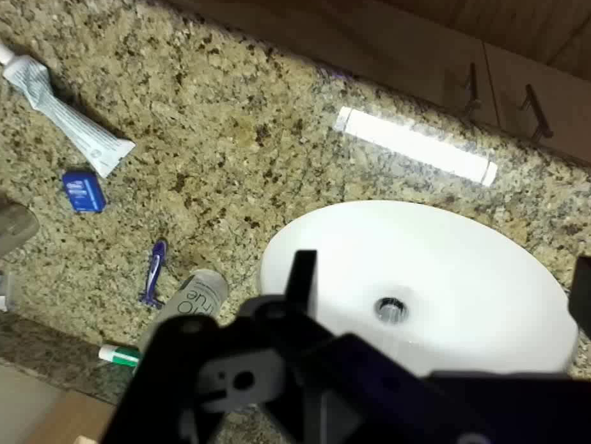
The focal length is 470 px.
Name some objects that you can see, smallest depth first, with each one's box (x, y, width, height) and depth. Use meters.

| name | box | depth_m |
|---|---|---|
| blue dental floss box | [62, 172, 44, 40] | 0.583 |
| grey toiletry bottle | [139, 269, 89, 84] | 0.591 |
| white oval sink | [259, 201, 319, 174] | 0.605 |
| purple razor | [139, 239, 29, 70] | 0.625 |
| green and white tube | [98, 344, 43, 23] | 0.722 |
| white bottle cap | [98, 344, 20, 18] | 0.727 |

